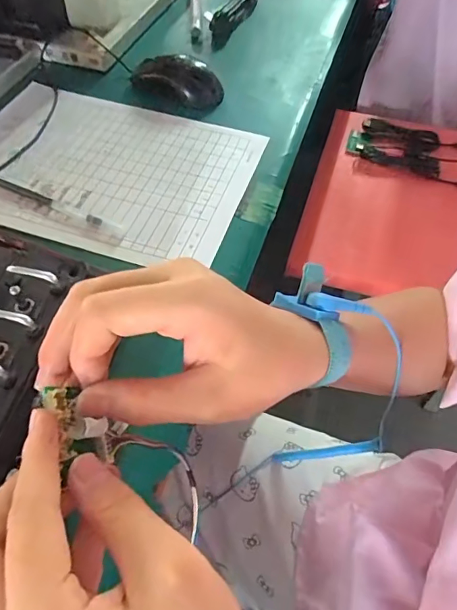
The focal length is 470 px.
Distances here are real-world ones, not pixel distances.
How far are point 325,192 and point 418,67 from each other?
1.342 feet

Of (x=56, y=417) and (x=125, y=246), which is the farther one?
(x=125, y=246)

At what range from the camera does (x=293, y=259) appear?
0.712m

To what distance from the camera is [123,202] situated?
1.457ft

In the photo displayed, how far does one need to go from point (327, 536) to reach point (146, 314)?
349mm

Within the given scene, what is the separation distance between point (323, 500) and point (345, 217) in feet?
1.494

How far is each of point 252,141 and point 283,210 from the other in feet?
0.864

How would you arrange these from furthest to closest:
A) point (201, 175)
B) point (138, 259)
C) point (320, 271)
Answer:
point (201, 175), point (138, 259), point (320, 271)

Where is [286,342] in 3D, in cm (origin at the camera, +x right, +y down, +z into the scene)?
(2.8, 1.7, 22.1)

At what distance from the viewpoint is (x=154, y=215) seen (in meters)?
0.435

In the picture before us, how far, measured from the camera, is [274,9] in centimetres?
64.7

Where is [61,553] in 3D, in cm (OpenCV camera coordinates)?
(-5.3, 7.8, 15.6)

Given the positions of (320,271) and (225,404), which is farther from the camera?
(320,271)

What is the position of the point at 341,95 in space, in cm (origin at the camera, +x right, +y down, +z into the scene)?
(27.0, -49.9, 107.5)

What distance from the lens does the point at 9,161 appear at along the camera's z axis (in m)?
0.471

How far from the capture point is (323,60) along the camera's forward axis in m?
0.586

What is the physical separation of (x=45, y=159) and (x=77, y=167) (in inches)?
1.36

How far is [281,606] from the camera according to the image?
1.515ft

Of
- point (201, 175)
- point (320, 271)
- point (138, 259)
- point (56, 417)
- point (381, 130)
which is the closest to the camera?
point (56, 417)

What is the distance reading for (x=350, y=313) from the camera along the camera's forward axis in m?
0.264

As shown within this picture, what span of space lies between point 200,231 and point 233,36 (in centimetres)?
33.8

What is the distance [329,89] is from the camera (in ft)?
3.485

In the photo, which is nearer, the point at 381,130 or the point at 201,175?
the point at 201,175
